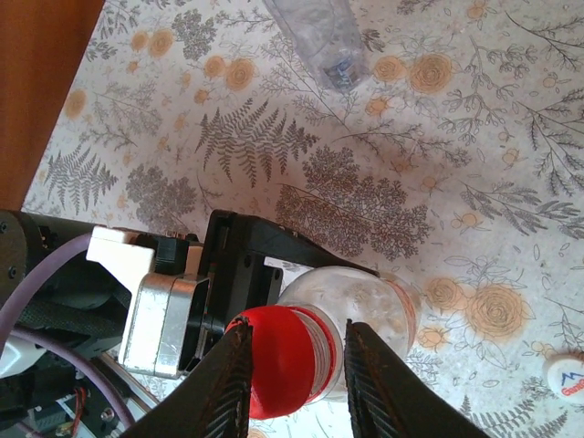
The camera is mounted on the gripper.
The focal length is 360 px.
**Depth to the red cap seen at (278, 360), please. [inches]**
around 3.8 in

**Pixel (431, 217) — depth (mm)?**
around 317 mm

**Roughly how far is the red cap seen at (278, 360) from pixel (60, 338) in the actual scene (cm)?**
around 20.9 cm

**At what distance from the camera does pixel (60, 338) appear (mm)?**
around 235 mm

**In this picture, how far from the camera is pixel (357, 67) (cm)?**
around 33.1 cm

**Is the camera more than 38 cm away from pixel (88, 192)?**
yes

